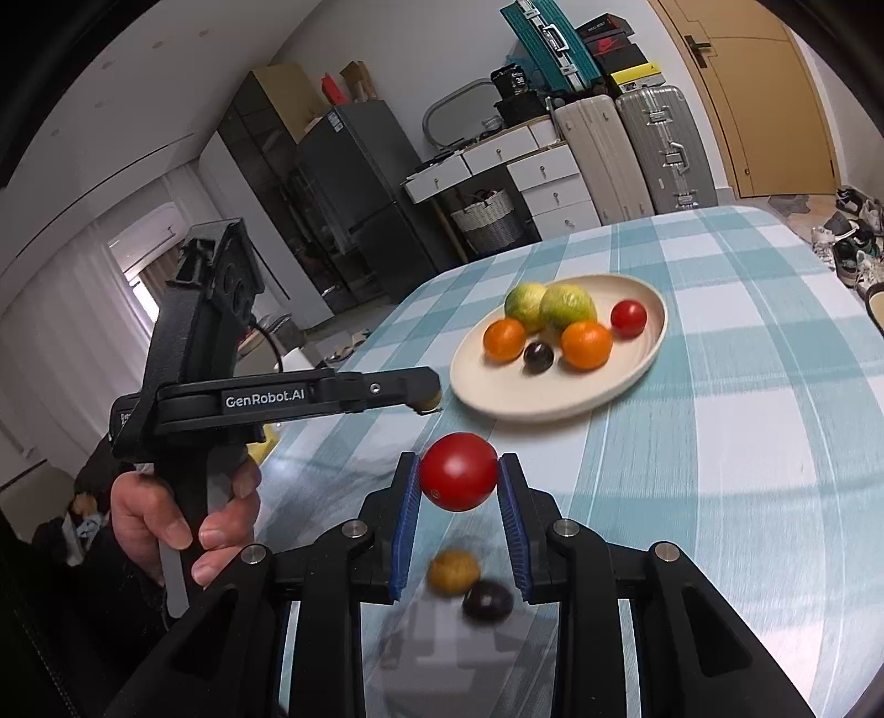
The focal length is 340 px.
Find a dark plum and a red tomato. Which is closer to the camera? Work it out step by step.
Dark plum: at (488, 601), depth: about 15.8 cm
Red tomato: at (457, 471), depth: about 12.1 cm
Compare the depths: 12.1 < 15.8
Closer: red tomato
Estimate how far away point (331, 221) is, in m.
2.739
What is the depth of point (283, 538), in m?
0.319
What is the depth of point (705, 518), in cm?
14.9
